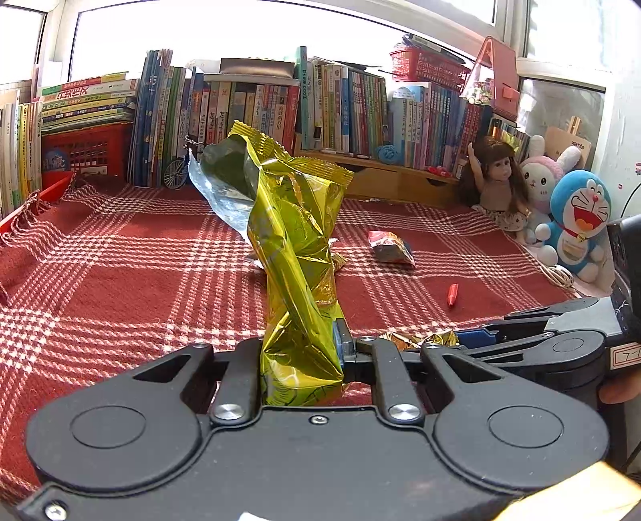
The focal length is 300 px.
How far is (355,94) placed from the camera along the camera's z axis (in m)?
0.629

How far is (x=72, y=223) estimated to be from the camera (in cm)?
32.7

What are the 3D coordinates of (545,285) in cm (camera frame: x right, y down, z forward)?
(40.8, 5.9, 42.0)

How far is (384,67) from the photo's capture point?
0.670 m

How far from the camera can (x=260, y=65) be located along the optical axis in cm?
53.9

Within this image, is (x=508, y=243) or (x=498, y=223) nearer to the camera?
(x=508, y=243)

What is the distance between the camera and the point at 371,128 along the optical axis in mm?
675

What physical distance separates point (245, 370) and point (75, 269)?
303 millimetres

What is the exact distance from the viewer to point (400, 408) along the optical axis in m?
0.060

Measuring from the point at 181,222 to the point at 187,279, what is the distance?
148 millimetres

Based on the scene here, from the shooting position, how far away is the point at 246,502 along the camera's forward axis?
0.114 feet

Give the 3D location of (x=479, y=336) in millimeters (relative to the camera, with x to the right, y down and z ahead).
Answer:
(123, 64, 198)

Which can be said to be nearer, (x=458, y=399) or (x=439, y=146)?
(x=458, y=399)

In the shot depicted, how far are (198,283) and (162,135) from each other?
15.97 inches

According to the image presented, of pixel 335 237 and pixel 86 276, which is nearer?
pixel 86 276

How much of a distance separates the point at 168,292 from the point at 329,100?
553mm

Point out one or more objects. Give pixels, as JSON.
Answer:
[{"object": "big yellow snack bag", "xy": [296, 249]}]

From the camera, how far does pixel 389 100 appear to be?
0.644 m
